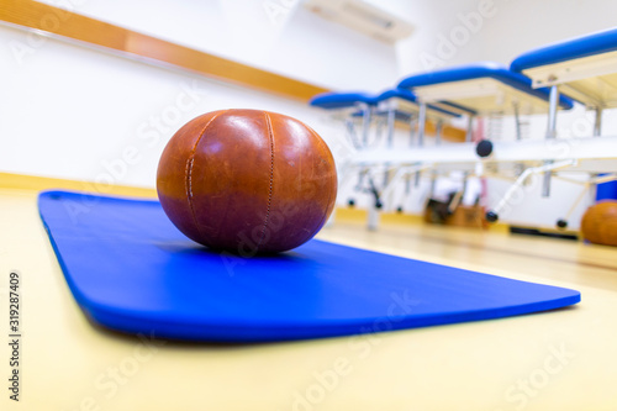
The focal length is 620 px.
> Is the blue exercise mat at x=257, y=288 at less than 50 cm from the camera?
nope
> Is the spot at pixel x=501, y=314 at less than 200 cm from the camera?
yep
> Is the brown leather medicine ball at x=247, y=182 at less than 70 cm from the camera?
nope
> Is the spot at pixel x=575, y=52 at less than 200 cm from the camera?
yep
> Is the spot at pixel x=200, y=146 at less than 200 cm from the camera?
yep
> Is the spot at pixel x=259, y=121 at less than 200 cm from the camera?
yep
